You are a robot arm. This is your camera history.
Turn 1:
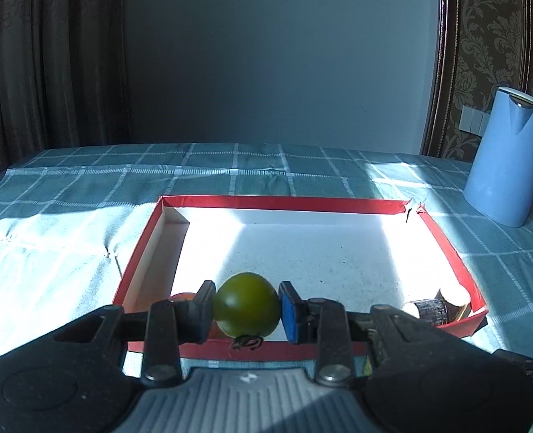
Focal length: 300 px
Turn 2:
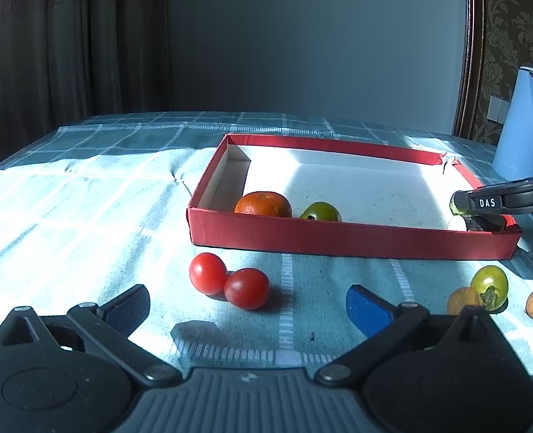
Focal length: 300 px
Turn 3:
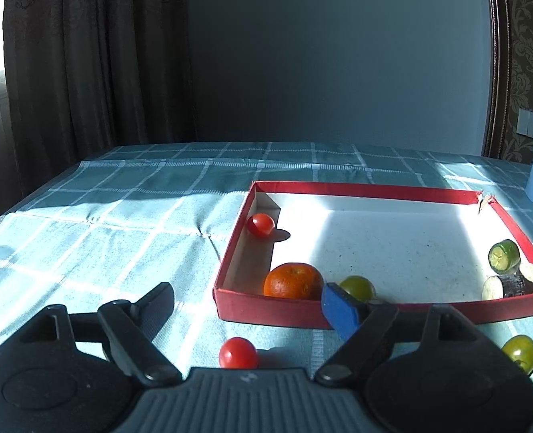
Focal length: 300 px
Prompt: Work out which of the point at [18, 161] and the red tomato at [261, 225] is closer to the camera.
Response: red tomato at [261, 225]

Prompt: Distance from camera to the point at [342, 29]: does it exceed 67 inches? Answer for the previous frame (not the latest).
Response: No

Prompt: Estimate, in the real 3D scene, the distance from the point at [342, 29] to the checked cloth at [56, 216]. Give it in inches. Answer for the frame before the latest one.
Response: 44.5

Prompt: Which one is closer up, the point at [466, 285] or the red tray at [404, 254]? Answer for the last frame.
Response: point at [466, 285]

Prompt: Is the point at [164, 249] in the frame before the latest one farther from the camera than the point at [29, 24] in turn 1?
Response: No

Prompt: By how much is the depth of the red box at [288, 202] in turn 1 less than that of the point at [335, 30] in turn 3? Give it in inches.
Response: 23.5

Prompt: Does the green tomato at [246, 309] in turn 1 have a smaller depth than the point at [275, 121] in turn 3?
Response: Yes

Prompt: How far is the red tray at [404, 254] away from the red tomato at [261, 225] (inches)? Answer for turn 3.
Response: 6.0

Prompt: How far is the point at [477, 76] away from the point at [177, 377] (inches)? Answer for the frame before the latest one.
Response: 46.5

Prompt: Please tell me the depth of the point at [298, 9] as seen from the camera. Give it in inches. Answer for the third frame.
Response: 37.6

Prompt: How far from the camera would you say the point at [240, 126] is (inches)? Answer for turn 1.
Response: 45.7

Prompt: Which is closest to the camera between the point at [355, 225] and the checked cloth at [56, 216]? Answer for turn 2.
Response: point at [355, 225]

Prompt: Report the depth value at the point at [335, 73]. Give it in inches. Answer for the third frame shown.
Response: 40.6

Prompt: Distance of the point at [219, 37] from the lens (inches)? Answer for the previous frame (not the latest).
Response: 43.0

